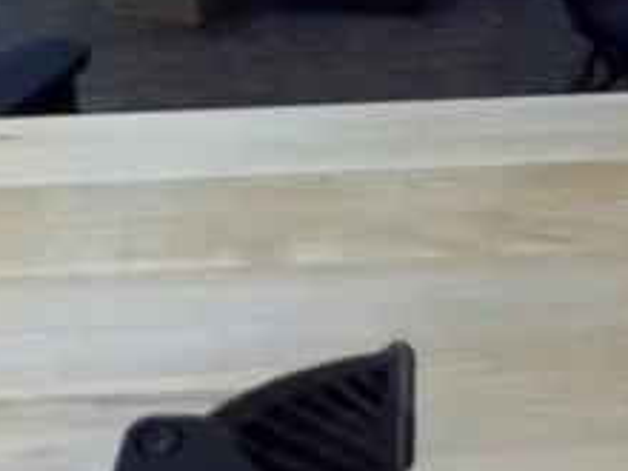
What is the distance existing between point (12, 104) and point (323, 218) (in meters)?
0.497

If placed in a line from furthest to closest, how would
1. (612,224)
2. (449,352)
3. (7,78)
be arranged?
(7,78), (612,224), (449,352)

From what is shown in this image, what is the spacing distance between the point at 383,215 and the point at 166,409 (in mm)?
153

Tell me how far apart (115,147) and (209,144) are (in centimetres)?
5.2

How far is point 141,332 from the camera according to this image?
45.9 cm

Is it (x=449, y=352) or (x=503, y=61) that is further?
(x=503, y=61)

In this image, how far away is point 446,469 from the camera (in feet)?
1.240

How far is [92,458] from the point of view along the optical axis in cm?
40.1

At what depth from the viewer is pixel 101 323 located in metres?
0.465

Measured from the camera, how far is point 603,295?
1.469 feet

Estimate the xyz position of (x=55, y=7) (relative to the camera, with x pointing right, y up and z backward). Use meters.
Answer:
(-0.694, 0.618, -2.957)

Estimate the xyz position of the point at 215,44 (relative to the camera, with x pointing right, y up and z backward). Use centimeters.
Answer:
(-24.3, 48.1, -269.7)

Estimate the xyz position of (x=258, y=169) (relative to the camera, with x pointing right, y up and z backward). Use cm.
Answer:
(-2.8, 3.4, -55.6)

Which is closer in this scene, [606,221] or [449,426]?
[449,426]

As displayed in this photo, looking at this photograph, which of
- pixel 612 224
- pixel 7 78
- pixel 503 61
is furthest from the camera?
pixel 503 61

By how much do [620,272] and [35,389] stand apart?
0.257 m

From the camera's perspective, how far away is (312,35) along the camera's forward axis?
8.866 ft

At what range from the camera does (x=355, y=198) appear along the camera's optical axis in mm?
525

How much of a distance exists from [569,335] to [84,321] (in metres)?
0.211

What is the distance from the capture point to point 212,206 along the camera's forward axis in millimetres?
532

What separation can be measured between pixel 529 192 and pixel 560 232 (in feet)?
0.120

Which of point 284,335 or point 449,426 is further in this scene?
point 284,335

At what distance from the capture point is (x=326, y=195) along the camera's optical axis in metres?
0.530
